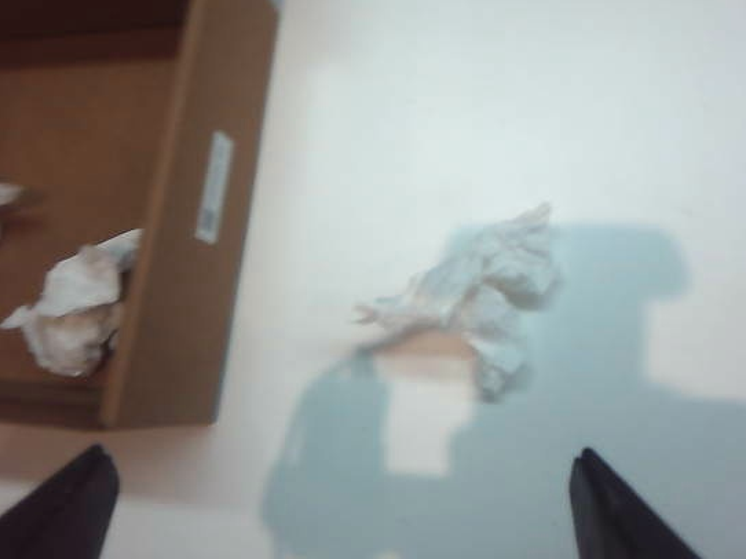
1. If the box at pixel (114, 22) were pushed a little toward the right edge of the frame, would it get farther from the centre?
no
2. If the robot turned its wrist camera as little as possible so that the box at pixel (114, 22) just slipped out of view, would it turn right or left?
right
